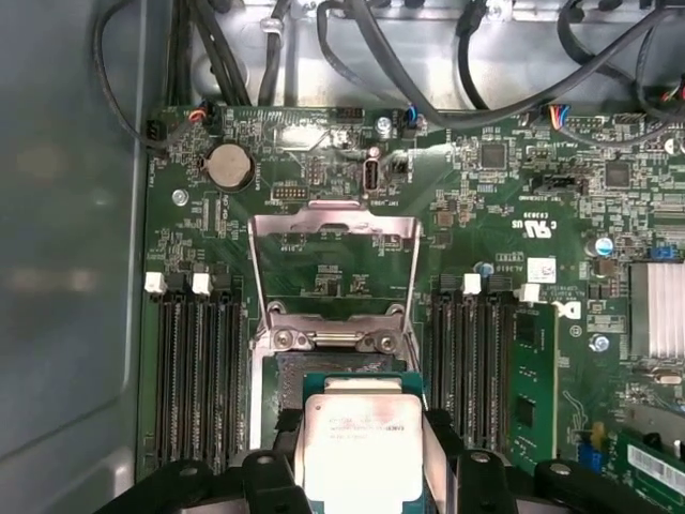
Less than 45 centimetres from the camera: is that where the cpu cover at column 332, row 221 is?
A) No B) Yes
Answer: B)
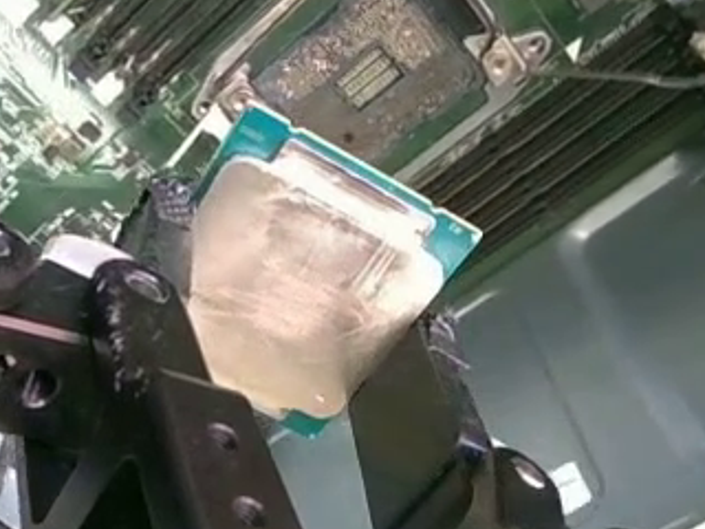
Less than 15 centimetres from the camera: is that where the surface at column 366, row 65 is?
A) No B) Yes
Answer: A)
